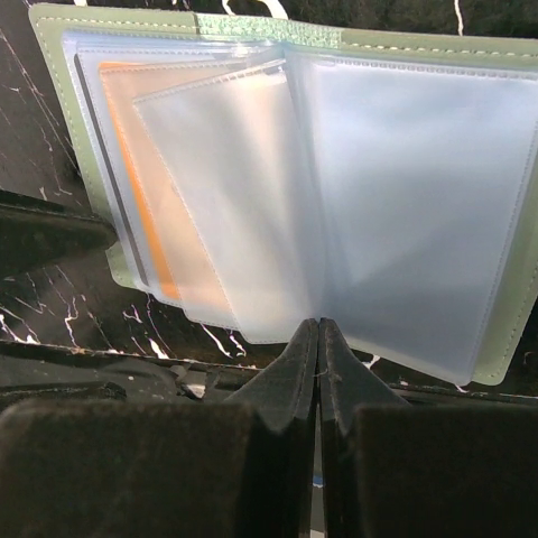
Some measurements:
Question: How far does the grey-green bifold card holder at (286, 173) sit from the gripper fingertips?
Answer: 5.6 cm

